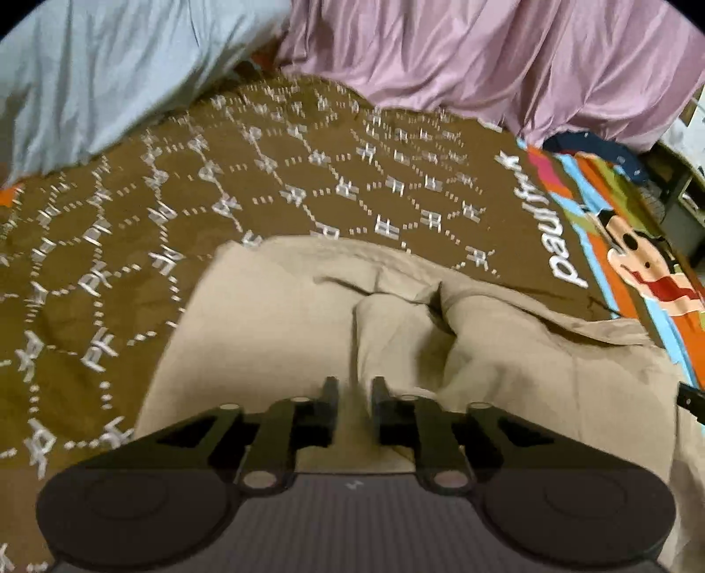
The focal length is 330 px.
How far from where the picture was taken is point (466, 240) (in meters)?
0.362

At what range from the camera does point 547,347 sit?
0.167 meters

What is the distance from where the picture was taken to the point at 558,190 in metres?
0.606

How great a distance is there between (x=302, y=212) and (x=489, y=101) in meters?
0.926

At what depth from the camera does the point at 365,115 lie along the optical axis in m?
0.548

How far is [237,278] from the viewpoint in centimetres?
21.7

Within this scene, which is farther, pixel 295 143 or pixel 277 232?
pixel 295 143

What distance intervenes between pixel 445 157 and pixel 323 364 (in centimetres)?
46.7

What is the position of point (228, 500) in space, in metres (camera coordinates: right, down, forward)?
(-0.024, 0.036, 0.051)

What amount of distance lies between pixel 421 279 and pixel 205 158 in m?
0.308

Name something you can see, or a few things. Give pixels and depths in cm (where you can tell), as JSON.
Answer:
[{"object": "brown patterned bedspread", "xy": [176, 199], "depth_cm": 29.0}, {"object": "beige cotton garment", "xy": [273, 318], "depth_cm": 21.3}, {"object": "pale blue pillow", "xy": [110, 66]}]

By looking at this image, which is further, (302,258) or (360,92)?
(360,92)

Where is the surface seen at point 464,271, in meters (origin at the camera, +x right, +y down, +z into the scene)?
(0.110, -0.036, 0.320)

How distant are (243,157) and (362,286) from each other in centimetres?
25.5

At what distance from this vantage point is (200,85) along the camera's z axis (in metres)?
0.419

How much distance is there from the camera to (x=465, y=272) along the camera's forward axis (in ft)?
1.046

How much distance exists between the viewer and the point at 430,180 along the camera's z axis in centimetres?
43.6

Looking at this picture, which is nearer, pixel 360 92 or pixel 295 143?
pixel 295 143
